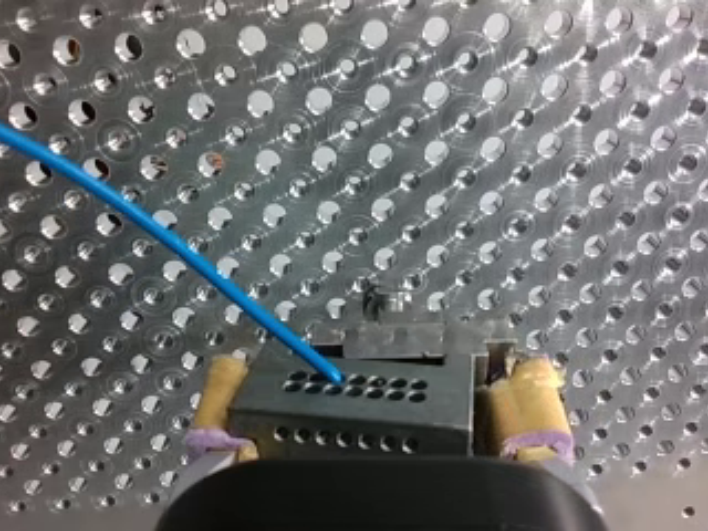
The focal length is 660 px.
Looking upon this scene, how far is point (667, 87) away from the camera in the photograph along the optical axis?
228mm

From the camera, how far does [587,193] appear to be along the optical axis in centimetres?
24.3

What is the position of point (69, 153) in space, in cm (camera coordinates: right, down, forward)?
(-9.7, -3.8, 23.3)

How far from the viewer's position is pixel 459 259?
25.3 cm

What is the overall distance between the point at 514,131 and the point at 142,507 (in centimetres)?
22.6

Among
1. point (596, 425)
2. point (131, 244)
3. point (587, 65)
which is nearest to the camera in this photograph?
point (587, 65)

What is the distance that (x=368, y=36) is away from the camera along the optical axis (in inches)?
8.64

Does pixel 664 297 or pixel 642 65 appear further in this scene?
pixel 664 297

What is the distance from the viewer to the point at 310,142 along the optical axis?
0.23 m

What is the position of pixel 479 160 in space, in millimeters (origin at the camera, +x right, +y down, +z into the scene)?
(45, -37, 238)

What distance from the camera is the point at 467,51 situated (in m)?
0.22

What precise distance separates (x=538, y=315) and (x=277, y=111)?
0.13m

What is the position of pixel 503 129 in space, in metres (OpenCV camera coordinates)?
(0.052, -0.048, 0.233)

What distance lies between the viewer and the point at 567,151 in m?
0.24

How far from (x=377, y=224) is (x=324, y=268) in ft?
0.09

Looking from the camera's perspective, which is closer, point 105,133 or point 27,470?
point 105,133

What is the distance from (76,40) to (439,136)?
122 millimetres

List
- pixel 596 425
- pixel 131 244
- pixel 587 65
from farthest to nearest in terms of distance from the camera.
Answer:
pixel 596 425
pixel 131 244
pixel 587 65

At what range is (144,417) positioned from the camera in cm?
27.8

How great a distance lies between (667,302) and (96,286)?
0.22 meters

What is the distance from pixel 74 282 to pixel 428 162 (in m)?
0.14

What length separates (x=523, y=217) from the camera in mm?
246

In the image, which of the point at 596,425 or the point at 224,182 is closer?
the point at 224,182
